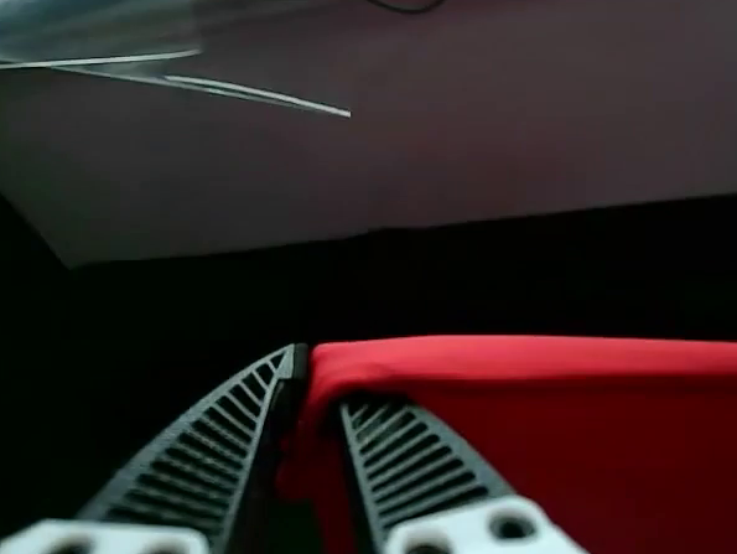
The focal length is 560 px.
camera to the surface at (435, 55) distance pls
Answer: Roughly 49.8 cm.
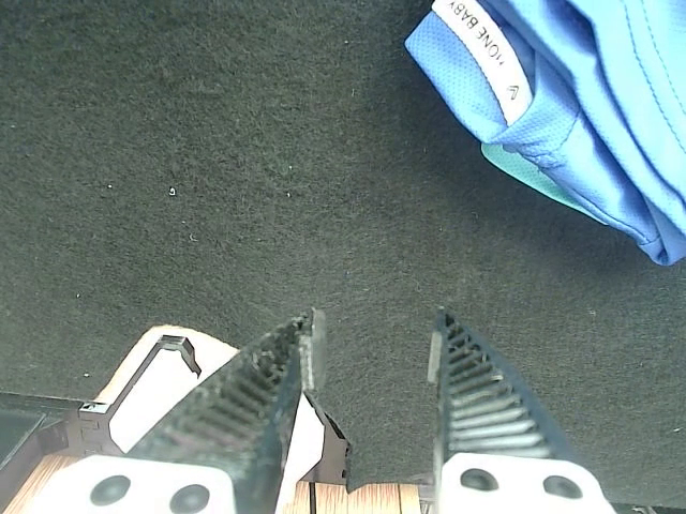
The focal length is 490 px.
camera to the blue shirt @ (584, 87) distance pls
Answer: Roughly 15.0 cm.
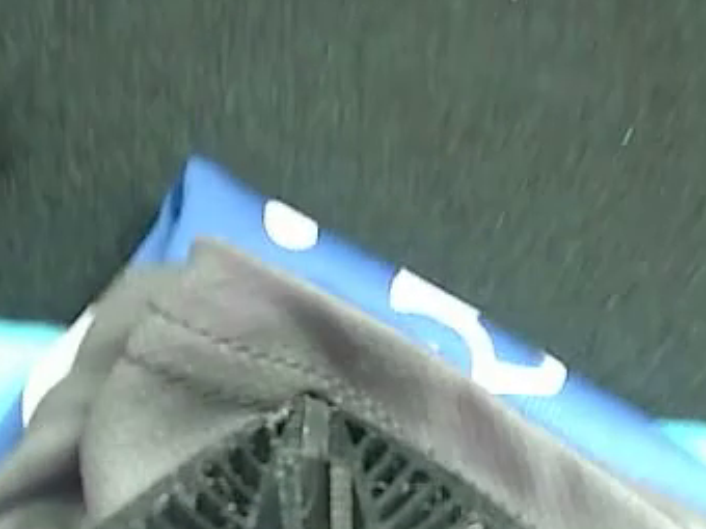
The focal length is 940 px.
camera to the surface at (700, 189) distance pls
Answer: Roughly 21.7 cm.
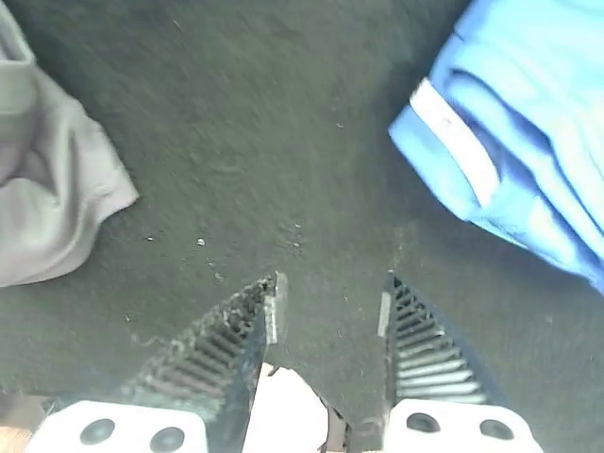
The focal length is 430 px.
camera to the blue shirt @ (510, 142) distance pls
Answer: Roughly 15.4 cm.
